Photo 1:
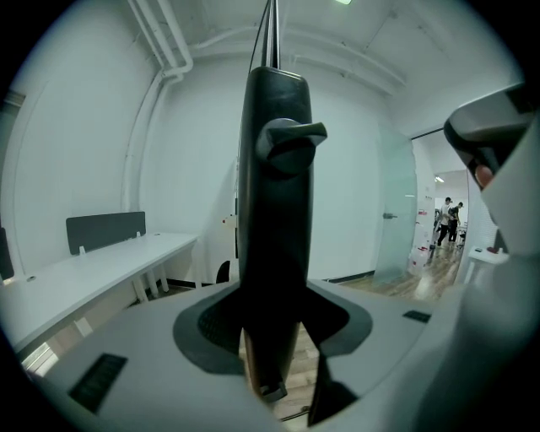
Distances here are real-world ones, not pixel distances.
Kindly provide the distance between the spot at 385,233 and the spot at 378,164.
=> 1.04 m
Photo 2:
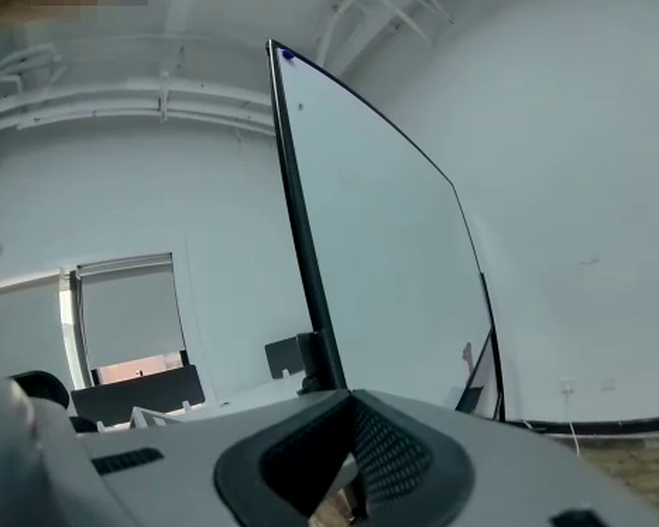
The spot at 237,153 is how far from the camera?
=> 1.79 m
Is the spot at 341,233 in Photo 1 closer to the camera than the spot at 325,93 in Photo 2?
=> no
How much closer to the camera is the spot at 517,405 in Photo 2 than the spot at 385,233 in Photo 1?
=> 0.52 m
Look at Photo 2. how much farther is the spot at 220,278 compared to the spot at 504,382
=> 0.52 m
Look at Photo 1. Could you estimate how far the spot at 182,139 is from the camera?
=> 1.21 m
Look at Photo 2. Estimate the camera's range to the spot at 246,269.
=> 1.62 m
